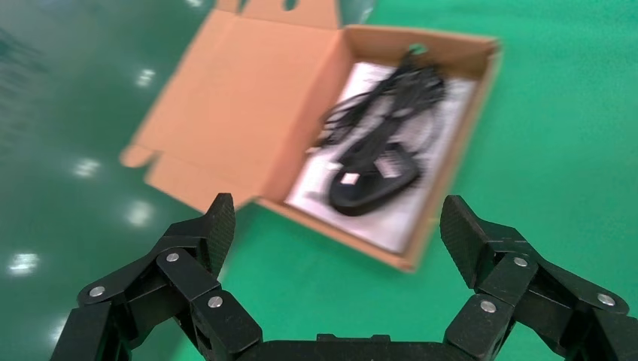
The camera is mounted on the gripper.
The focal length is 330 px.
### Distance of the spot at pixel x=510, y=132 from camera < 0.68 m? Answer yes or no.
yes

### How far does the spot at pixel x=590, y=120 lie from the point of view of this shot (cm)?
29.2 cm

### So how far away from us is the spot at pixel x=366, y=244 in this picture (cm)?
33.5 cm

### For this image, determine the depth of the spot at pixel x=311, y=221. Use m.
0.359 m

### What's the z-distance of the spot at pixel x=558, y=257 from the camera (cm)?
27.1 cm

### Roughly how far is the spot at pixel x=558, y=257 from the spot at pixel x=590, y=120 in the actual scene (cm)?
12.8 cm

